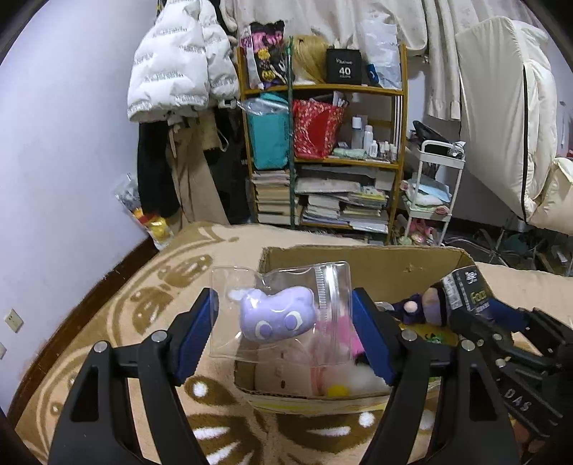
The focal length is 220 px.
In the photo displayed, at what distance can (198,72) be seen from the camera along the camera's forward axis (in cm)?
55.6

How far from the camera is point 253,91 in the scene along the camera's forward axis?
0.787 metres

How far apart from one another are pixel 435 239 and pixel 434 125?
0.614 m

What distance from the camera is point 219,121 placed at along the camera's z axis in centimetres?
95.1

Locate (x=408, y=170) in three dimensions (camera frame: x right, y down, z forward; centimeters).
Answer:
(56.8, -28.6, 85.7)

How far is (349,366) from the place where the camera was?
0.506 feet

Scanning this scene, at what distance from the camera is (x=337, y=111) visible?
2.583 feet

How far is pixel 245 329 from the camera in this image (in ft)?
0.337

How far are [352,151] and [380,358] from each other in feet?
3.129

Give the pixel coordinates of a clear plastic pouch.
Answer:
[283, 311]

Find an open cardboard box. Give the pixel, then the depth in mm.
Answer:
[376, 265], 225 mm

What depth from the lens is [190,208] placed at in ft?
3.353

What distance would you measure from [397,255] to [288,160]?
758 millimetres

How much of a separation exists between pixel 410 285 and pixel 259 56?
3.029 ft

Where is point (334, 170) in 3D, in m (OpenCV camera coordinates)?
(0.232, -0.287, 0.960)

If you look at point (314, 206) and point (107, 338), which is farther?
point (314, 206)

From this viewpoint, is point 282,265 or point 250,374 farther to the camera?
point 282,265

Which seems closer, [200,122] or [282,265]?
[282,265]

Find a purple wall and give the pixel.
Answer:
(64,143)

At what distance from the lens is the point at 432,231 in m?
1.035
